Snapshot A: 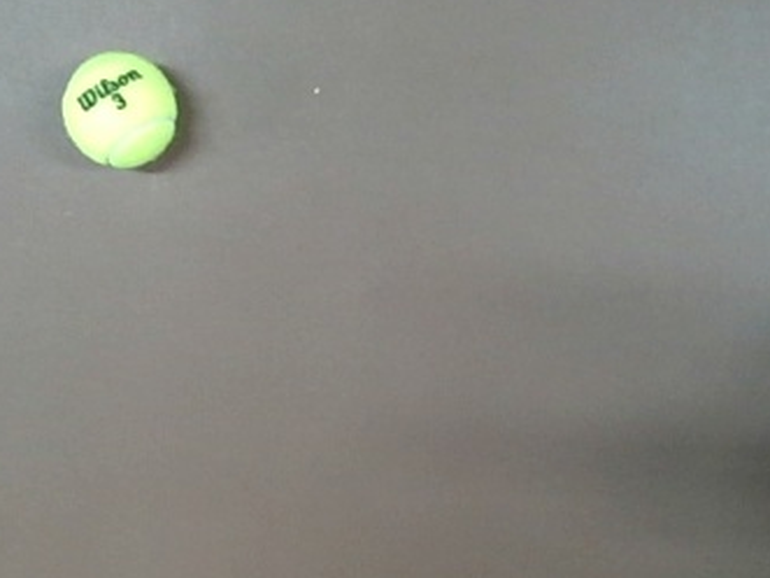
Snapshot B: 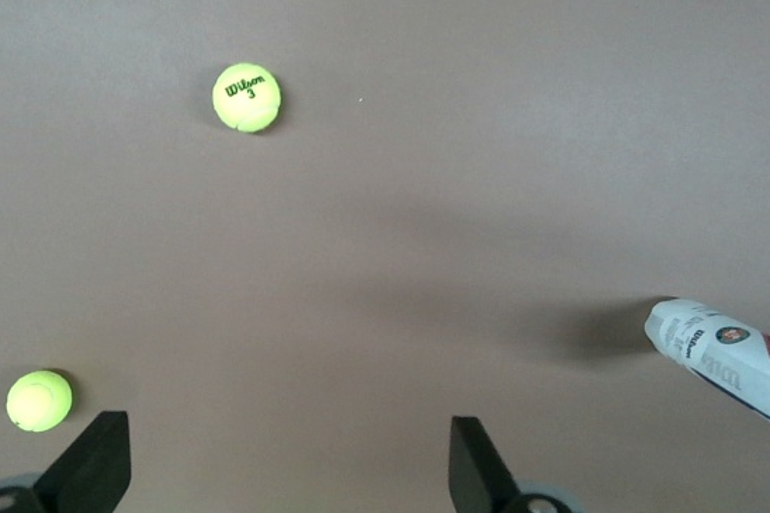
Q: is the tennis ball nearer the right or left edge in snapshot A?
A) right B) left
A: B)
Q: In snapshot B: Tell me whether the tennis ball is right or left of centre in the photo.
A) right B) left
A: B)
